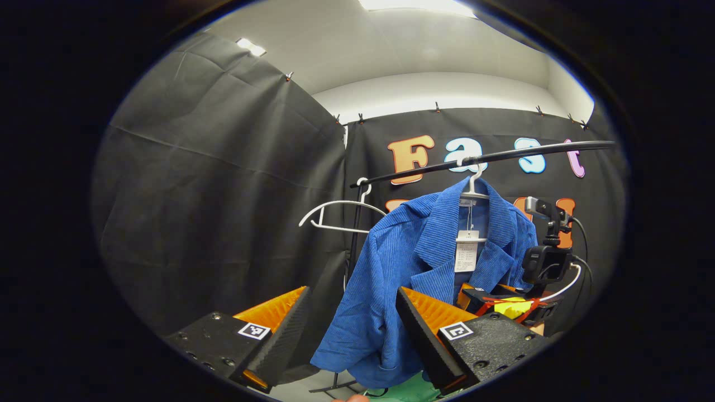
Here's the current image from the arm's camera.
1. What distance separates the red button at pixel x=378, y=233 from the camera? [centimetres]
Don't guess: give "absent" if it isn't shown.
absent
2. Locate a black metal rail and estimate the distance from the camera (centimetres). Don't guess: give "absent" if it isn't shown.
x=503, y=156, 24.4 centimetres
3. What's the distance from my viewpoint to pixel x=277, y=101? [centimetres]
67.8
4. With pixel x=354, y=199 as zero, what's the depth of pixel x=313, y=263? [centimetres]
-24.3
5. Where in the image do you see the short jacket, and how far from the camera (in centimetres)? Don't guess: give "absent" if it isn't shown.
x=424, y=262, 27.6 centimetres
